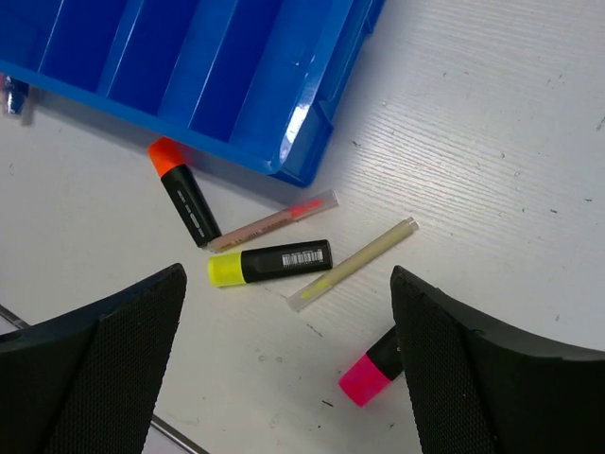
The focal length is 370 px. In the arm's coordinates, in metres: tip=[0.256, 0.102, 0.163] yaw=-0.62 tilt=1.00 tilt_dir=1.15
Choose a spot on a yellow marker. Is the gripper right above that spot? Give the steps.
Yellow marker: at (404, 229)
Going straight down, the gripper lands at: (349, 268)
Offset right in the image ≈ 0.042 m
Offset up in the image ≈ 0.030 m
Image right, in the arm's axes = (cos(yaw), sin(yaw)) = (cos(-0.62), sin(-0.62)) = (0.814, -0.581)
Image up, in the arm's axes = (-sin(yaw), cos(yaw)) = (0.581, 0.814)
Move = offset right × image right + offset up × image up = 0.042 × (0.814, -0.581) + 0.030 × (0.581, 0.814) = (0.052, 0.000) m
Goal = tip + move = (0.256, 0.102) + (0.052, 0.000) = (0.308, 0.102) m
Distance to move = √(0.052² + 0.000²) = 0.052 m
Lined up (within 0.02 m)? 0.052 ≥ 0.02, so no
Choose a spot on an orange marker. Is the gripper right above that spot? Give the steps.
Orange marker: at (177, 179)
Going straight down, the gripper lands at: (349, 268)
Offset right in the image ≈ -0.152 m
Offset up in the image ≈ 0.077 m
Image right, in the arm's axes = (cos(yaw), sin(yaw)) = (cos(-0.62), sin(-0.62)) = (0.814, -0.581)
Image up, in the arm's axes = (-sin(yaw), cos(yaw)) = (0.581, 0.814)
Move = offset right × image right + offset up × image up = -0.152 × (0.814, -0.581) + 0.077 × (0.581, 0.814) = (-0.079, 0.151) m
Goal = tip + move = (0.256, 0.102) + (-0.079, 0.151) = (0.177, 0.253) m
Distance to move = √((-0.079)² + 0.151²) = 0.170 m
Lined up (within 0.02 m)? 0.170 ≥ 0.02, so no
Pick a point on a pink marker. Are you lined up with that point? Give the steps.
Pink marker: at (379, 366)
Going straight down, the gripper lands at: (349, 268)
Offset right in the image ≈ 0.023 m
Offset up in the image ≈ -0.071 m
Image right, in the arm's axes = (cos(yaw), sin(yaw)) = (cos(-0.62), sin(-0.62)) = (0.814, -0.581)
Image up, in the arm's axes = (-sin(yaw), cos(yaw)) = (0.581, 0.814)
Move = offset right × image right + offset up × image up = 0.023 × (0.814, -0.581) + (-0.071) × (0.581, 0.814) = (-0.023, -0.071) m
Goal = tip + move = (0.256, 0.102) + (-0.023, -0.071) = (0.233, 0.031) m
Distance to move = √((-0.023)² + (-0.071)²) = 0.075 m
Lined up (within 0.02 m)? 0.075 ≥ 0.02, so no
